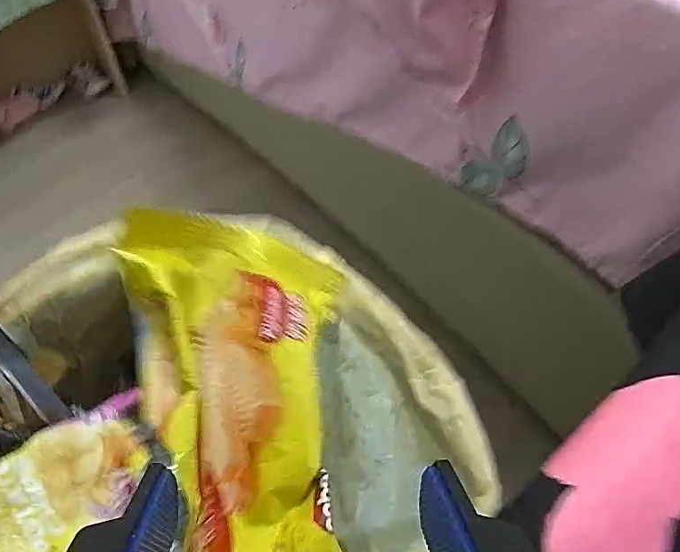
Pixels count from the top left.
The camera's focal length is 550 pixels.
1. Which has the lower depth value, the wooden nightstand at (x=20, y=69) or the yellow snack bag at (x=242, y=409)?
The yellow snack bag is closer to the camera.
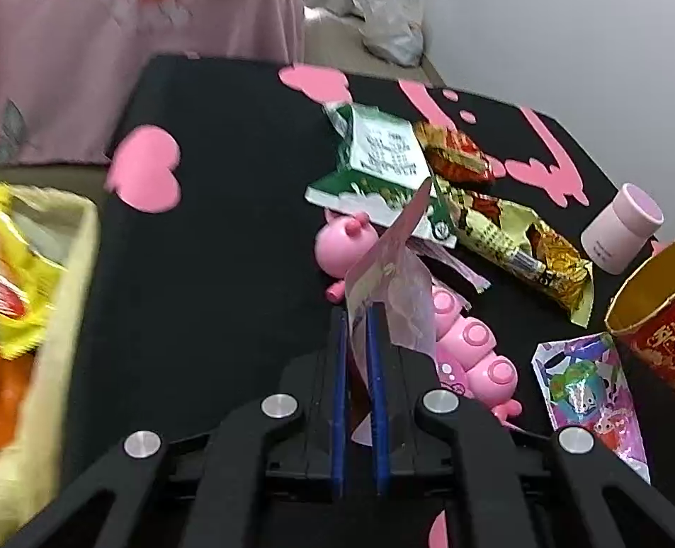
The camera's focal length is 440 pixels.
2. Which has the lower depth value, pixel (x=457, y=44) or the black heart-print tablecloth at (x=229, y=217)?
The black heart-print tablecloth at (x=229, y=217) is closer to the camera.
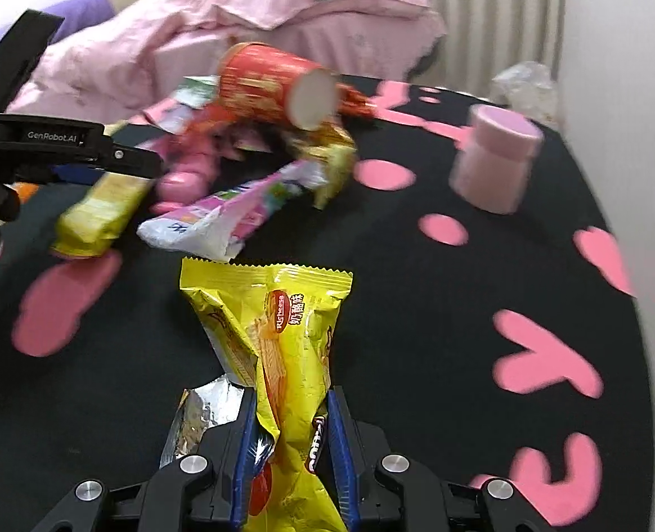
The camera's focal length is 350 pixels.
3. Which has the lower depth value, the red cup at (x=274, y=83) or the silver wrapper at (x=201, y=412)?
The silver wrapper is closer to the camera.
